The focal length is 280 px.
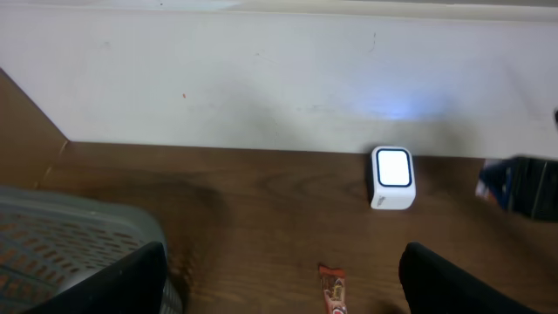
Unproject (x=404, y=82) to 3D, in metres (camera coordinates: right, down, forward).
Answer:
(0.236, -0.145, 0.542)

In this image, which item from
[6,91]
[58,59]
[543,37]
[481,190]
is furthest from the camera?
[6,91]

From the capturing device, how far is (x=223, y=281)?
0.54 meters

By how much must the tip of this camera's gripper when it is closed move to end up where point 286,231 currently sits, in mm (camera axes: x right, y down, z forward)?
(13, 123, 507)

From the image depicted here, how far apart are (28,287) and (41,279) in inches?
0.82

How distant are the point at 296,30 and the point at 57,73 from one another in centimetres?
48.7

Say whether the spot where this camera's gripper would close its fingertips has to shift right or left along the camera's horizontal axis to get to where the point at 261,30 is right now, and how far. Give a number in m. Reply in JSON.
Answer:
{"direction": "left", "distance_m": 0.032}

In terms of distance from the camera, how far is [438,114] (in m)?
0.61

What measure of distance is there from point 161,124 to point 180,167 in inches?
4.47

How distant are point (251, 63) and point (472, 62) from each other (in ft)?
1.30

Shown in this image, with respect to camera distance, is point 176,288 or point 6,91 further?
point 6,91

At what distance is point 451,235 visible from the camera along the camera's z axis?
0.60 metres

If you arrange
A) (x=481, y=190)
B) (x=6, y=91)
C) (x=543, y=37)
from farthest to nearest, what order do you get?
(x=6, y=91) > (x=543, y=37) > (x=481, y=190)

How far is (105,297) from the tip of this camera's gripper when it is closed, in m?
0.05

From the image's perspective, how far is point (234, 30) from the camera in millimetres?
471

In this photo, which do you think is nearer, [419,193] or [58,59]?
[58,59]

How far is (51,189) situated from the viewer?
0.67 m

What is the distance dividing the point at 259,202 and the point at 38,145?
0.55 m

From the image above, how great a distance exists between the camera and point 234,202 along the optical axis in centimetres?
64.0

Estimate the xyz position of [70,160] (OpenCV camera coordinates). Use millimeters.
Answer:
(-535, 8, 711)

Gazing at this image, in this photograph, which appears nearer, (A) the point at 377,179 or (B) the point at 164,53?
(B) the point at 164,53

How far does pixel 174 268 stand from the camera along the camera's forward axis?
21.87 inches

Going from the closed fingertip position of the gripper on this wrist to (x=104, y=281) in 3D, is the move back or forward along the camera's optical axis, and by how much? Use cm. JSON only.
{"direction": "back", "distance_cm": 2.8}

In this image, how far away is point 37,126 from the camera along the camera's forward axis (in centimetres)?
66.7

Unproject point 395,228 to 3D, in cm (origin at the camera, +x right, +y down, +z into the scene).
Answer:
(24.6, 15.3, 60.7)

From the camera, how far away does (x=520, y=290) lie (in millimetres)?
536

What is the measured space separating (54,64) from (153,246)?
0.65 meters
